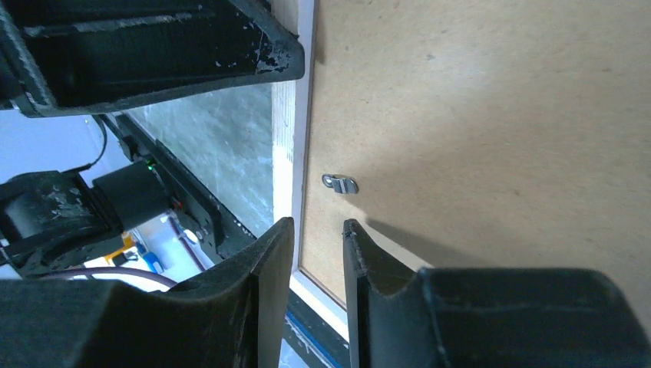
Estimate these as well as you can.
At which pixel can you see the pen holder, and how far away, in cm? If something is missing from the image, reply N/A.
N/A
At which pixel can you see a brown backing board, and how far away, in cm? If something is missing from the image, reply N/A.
476,115, 10 cm
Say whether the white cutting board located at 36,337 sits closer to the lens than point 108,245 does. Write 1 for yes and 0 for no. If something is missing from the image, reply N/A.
N/A
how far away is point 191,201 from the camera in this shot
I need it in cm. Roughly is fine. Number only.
33
